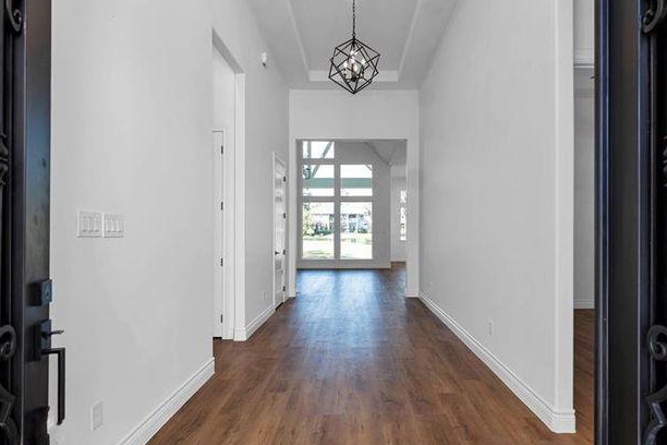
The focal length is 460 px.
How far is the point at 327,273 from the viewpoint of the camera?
11575 millimetres

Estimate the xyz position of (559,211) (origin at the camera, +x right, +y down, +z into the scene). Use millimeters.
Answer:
(1189, -59, 2346)

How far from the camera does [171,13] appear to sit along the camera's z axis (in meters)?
2.70

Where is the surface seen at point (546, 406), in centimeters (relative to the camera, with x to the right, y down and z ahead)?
(116, 100, 243)

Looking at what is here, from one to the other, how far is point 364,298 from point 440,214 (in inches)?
94.8

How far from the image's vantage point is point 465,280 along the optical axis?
415cm

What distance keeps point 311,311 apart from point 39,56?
17.2 feet

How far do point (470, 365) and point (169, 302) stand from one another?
2.29 m

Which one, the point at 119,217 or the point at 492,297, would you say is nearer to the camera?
the point at 119,217

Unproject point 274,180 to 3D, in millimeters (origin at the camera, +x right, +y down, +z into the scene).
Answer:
(-742, -530, 5866)

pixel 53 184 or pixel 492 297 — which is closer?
pixel 53 184

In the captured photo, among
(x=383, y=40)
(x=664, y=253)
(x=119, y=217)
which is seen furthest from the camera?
(x=383, y=40)

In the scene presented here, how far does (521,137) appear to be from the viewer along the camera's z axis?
2.79 m

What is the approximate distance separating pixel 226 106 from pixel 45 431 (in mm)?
3687

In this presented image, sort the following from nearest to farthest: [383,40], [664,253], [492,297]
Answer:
[664,253] < [492,297] < [383,40]

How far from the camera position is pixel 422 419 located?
2.54 metres

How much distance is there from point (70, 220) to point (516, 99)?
2556 millimetres

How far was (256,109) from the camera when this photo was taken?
4.90 metres

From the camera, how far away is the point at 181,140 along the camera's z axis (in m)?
2.85

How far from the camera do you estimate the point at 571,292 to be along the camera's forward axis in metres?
2.35

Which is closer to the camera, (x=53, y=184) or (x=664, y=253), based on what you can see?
(x=664, y=253)

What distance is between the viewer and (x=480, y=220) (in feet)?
12.1

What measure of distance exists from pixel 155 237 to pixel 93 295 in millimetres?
626
